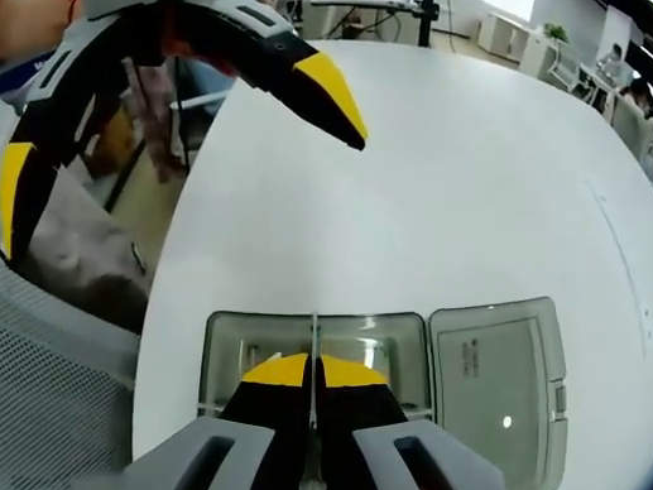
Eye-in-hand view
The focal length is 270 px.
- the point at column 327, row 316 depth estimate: 13.3 centimetres
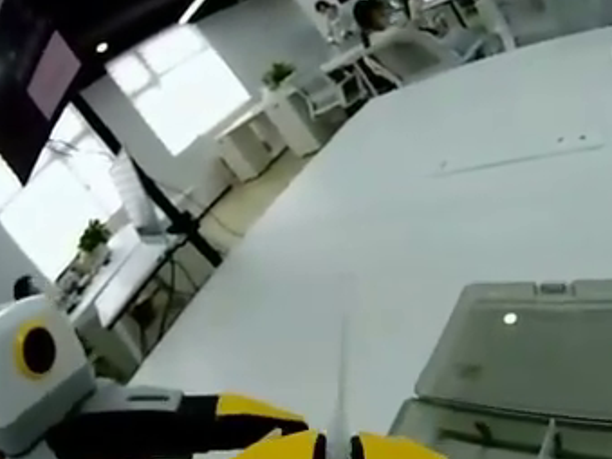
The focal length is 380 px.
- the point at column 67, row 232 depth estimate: 419.3 centimetres
